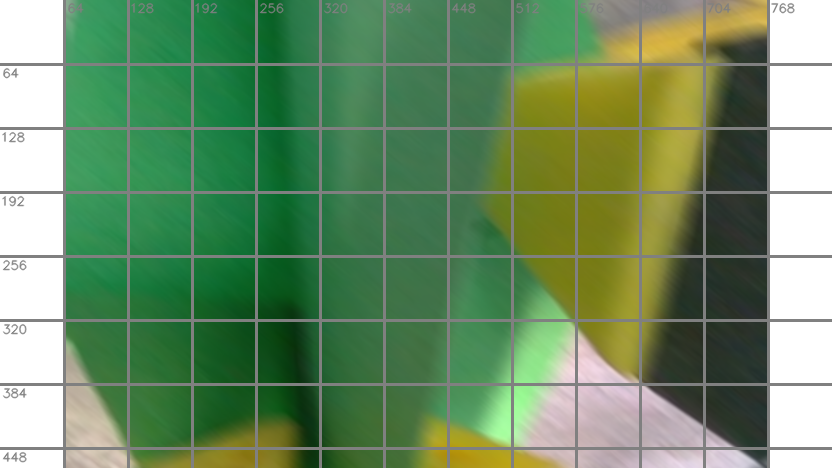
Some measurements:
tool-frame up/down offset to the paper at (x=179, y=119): up: 4 cm
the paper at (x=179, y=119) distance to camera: 10 cm
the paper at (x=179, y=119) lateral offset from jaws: left: 2 cm
